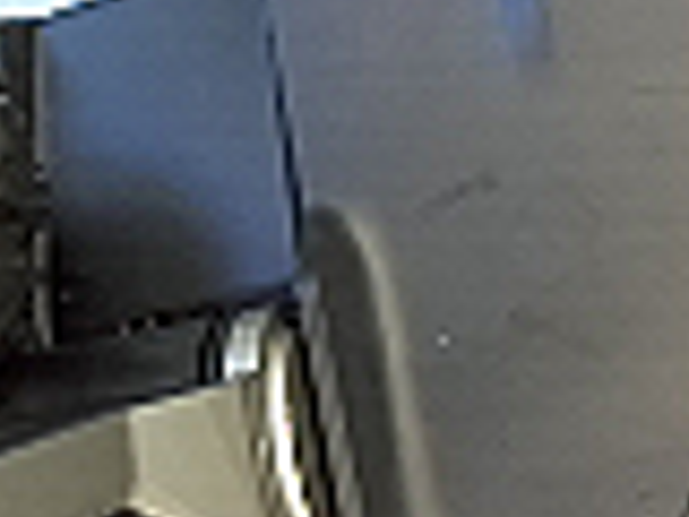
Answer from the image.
1. Which one is more in the foreground, the surface at (x=279, y=56) or the surface at (x=245, y=331)?
the surface at (x=245, y=331)
2. Length of the straight line joining the surface at (x=555, y=133) and the surface at (x=426, y=426)?
roughly 16.1 cm
3. How much distance lies between the surface at (x=245, y=331) and the surface at (x=581, y=124), point to point?
roughly 19.7 cm
4. Using depth, how far is the surface at (x=288, y=176) from the surface at (x=279, y=56)?
roughly 7.0 cm
5. Say the depth of the surface at (x=133, y=99).
roughly 49.2 cm
